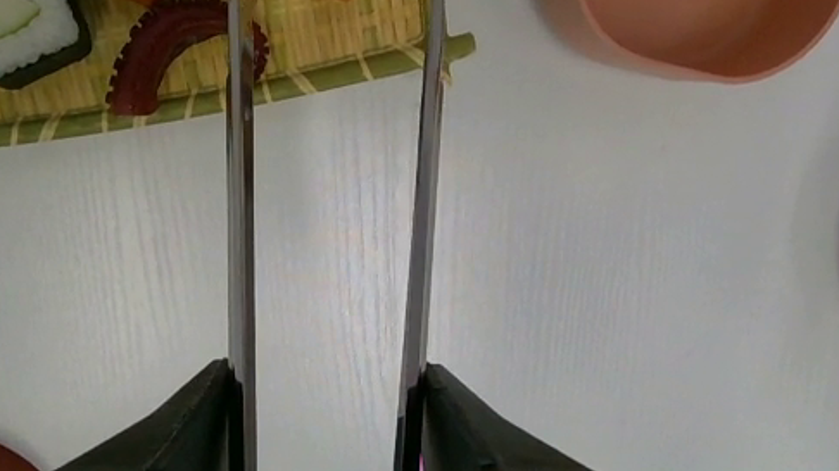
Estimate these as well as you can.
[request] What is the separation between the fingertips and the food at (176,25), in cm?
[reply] 15
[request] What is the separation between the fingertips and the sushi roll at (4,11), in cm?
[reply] 17
